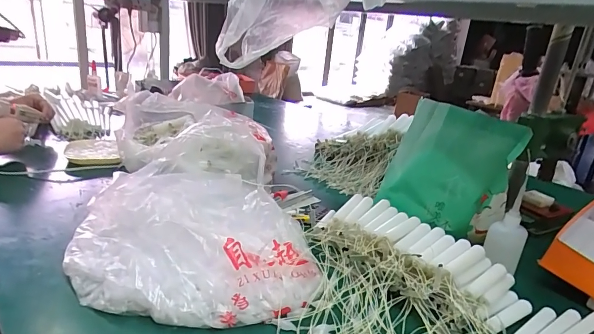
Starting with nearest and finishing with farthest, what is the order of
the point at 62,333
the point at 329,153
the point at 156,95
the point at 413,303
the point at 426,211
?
1. the point at 62,333
2. the point at 413,303
3. the point at 426,211
4. the point at 156,95
5. the point at 329,153

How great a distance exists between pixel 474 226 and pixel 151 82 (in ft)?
3.204

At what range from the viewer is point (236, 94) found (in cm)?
114.1

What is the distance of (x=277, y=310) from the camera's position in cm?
45.8

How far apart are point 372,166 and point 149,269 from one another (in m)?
0.576

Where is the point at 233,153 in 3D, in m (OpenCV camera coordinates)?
(-0.120, -0.026, 0.711)

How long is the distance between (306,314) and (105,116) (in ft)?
3.588

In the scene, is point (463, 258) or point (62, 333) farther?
point (463, 258)

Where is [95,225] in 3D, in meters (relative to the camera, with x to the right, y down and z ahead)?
(-0.306, 0.089, 0.569)

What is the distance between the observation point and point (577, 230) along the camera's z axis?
661 millimetres

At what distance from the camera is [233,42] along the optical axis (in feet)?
2.075

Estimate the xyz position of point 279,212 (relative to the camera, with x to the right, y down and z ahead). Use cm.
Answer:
(-2.5, 6.6, 54.8)

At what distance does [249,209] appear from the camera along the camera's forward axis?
508 millimetres

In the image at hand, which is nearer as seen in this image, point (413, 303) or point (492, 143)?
point (413, 303)

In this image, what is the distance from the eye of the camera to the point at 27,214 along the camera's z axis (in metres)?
0.675

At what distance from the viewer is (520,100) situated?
28.14 inches

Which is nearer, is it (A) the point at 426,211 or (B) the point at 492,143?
(B) the point at 492,143

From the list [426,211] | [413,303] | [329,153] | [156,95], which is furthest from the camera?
[329,153]

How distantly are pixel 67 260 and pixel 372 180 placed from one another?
1.957 ft

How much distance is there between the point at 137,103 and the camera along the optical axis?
2.700ft

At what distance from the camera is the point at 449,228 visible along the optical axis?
0.604 meters

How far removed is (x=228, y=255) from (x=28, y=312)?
0.230 meters

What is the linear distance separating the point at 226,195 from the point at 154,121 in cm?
40.2
